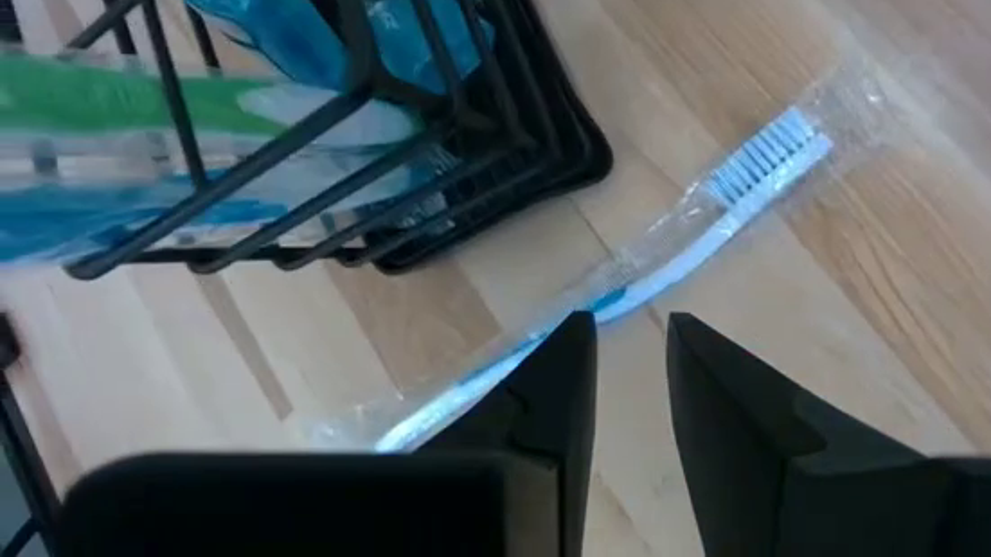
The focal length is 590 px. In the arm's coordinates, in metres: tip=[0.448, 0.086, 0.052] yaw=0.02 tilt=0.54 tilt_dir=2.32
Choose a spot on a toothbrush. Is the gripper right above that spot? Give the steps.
Toothbrush: pixel (785, 150)
Spot straight below the gripper: (691, 308)
Error right in the image ≈ 0.025 m
Error up in the image ≈ 0.044 m
Image right, in the arm's axes = (cos(yaw), sin(yaw)) = (cos(0.02), sin(0.02)) = (1.000, 0.020)
Image up, in the arm's axes = (-sin(yaw), cos(yaw)) = (-0.020, 1.000)
Move = error right × image right + error up × image up = 0.025 × (1.000, 0.020) + 0.044 × (-0.020, 1.000) = (0.024, 0.044) m
New position = tip + move = (0.448, 0.086) + (0.024, 0.044) = (0.472, 0.130) m
Length of the move = √(0.024² + 0.044²) = 0.050 m
Lined up (within 0.02 m)? 0.050 ≥ 0.02, so no
